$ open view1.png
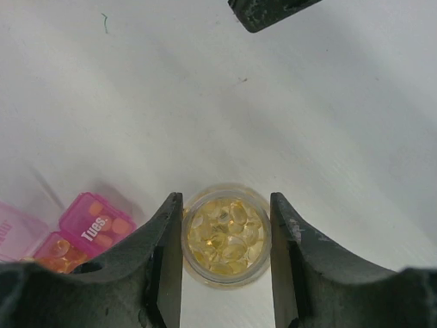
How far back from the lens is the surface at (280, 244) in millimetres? Looks like 107 mm.
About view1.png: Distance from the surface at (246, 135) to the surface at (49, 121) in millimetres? roughly 136 mm
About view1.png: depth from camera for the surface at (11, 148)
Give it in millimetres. That's 229 mm.
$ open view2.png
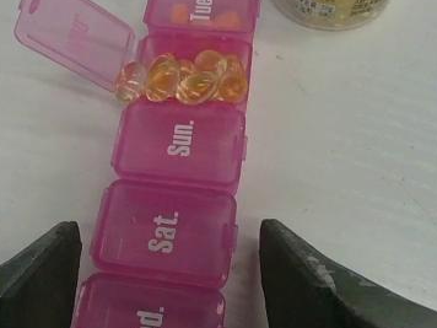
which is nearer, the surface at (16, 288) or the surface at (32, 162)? It's the surface at (16, 288).
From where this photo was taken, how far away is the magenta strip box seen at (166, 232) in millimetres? Its depth is about 134 mm.
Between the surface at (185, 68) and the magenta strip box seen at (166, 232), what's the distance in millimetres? The distance is about 56 mm.
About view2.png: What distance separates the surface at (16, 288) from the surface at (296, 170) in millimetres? 105 mm or so.
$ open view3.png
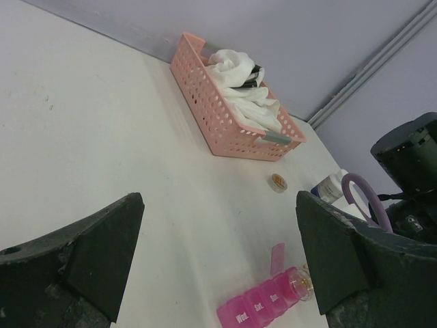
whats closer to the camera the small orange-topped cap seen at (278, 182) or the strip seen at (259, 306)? Going with the strip.
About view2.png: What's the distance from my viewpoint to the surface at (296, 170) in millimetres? Depth: 169 mm.
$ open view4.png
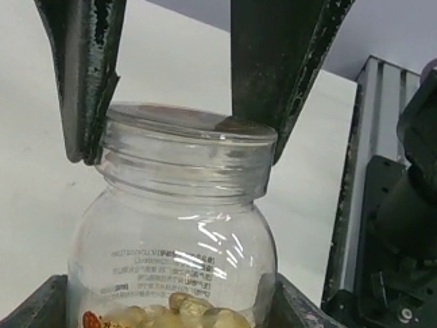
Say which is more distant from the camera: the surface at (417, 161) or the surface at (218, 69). I think the surface at (218, 69).
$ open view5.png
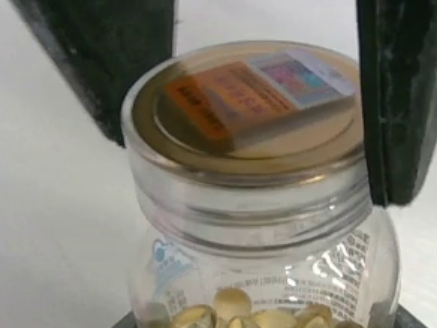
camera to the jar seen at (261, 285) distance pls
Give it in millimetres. I'd estimate 84 mm.
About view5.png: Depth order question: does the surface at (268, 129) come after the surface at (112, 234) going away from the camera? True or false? false
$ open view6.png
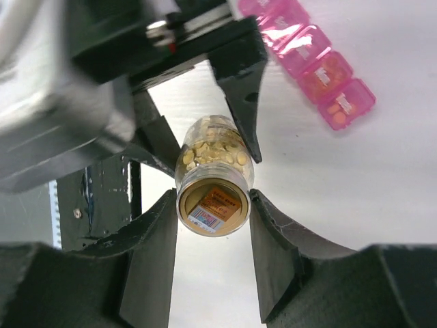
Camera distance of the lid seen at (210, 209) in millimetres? Depth: 138 mm.
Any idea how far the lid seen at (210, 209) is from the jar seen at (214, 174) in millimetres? I get 19 mm.
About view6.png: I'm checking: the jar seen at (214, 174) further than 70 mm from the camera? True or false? true
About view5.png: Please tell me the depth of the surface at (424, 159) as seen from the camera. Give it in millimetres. That's 72 mm.
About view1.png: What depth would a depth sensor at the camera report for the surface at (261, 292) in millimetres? Roughly 223 mm from the viewpoint.
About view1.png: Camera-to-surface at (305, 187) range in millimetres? The depth is 237 mm.
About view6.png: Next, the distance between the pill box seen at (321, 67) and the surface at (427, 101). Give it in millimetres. About 91 mm apart.
